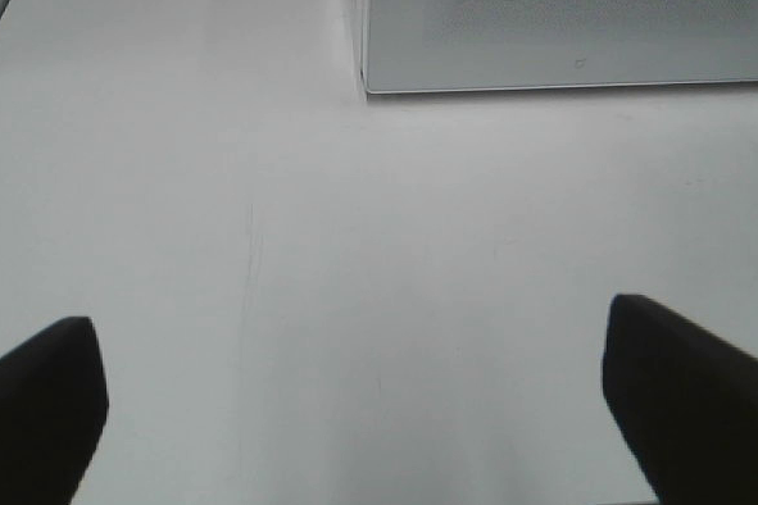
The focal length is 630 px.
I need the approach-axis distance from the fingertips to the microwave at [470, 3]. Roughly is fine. Around 39cm forward.
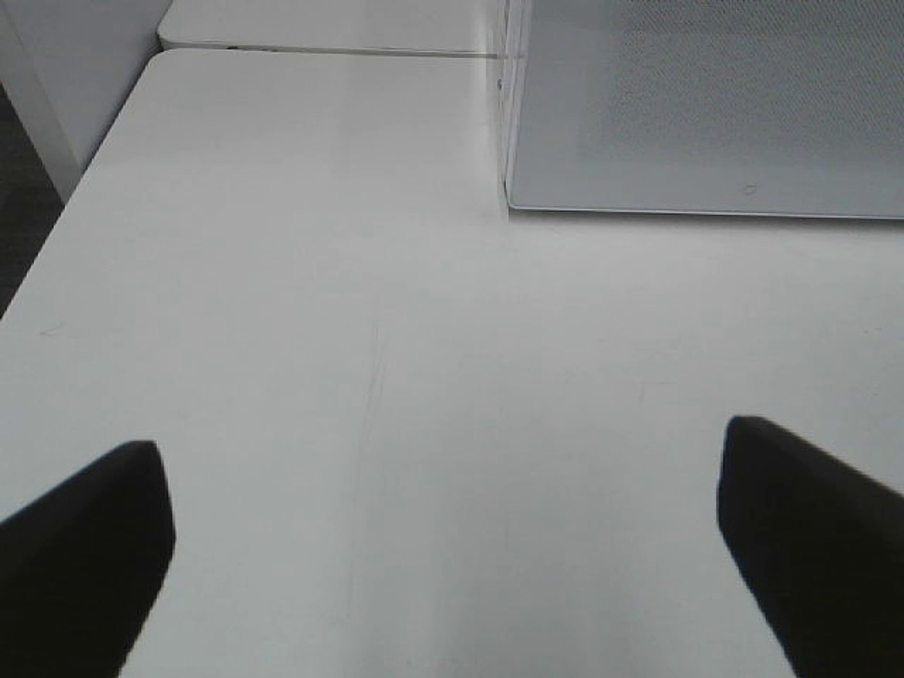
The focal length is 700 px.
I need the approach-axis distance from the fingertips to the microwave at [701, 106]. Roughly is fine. Around 38cm forward.
